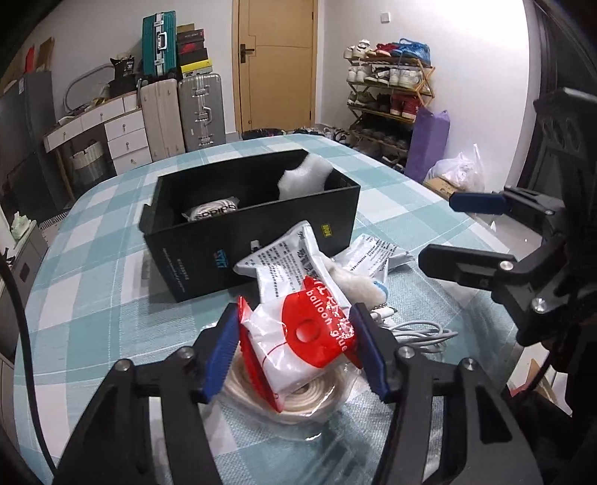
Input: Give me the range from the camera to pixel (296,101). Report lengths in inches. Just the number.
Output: 86.6
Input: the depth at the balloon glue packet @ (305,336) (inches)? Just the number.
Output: 4.0
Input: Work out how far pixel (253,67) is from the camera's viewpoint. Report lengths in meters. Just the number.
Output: 1.741
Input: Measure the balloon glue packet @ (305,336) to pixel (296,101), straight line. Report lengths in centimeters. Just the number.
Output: 269.0
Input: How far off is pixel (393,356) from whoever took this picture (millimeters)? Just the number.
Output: 74
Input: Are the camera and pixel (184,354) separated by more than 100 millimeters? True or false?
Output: False.
